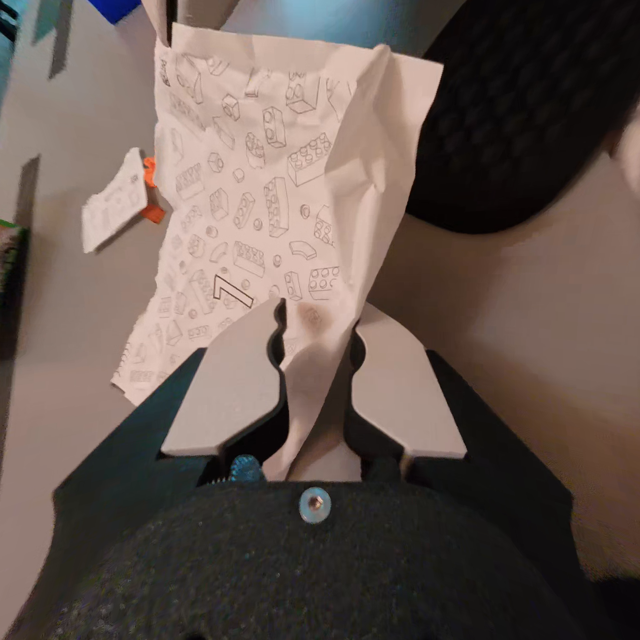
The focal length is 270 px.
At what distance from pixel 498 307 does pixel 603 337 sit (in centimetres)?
4.8

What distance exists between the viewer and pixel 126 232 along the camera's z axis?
0.294 metres

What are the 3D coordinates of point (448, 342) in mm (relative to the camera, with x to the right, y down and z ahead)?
(77, 13, 162)

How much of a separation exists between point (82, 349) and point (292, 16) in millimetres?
404

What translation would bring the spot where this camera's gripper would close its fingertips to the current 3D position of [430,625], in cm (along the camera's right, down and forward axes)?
(1.6, 5.1, -10.7)

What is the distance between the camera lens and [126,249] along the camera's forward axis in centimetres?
28.7

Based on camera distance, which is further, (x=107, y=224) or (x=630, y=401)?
(x=107, y=224)

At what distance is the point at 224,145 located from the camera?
0.449 ft

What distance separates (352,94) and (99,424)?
31.5 centimetres

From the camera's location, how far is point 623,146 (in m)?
0.155

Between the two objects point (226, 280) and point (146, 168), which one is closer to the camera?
point (226, 280)

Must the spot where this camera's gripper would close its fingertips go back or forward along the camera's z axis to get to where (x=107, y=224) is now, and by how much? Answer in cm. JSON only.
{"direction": "forward", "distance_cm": 15.3}

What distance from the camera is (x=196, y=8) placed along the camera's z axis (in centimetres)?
12.1

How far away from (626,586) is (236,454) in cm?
17.6

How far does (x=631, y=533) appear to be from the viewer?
11.9 centimetres

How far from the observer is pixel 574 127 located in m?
0.146

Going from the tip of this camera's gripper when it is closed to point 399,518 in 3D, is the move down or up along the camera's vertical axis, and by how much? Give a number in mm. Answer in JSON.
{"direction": "down", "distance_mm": 44}

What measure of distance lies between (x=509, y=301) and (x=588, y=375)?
5.1 centimetres

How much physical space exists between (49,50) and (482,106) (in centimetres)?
80.7

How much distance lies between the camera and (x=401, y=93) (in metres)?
0.087

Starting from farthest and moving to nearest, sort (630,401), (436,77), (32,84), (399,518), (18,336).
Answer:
(32,84)
(18,336)
(630,401)
(436,77)
(399,518)

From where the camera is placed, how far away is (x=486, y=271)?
163mm

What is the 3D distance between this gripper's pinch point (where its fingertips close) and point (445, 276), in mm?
87

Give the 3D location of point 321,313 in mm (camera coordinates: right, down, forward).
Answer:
(1, -3, 123)

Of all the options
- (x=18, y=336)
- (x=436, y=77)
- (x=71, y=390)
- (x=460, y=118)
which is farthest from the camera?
(x=18, y=336)

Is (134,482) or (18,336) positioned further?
(18,336)

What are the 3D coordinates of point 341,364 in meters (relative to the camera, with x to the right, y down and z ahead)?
(0.015, 0.030, 0.182)
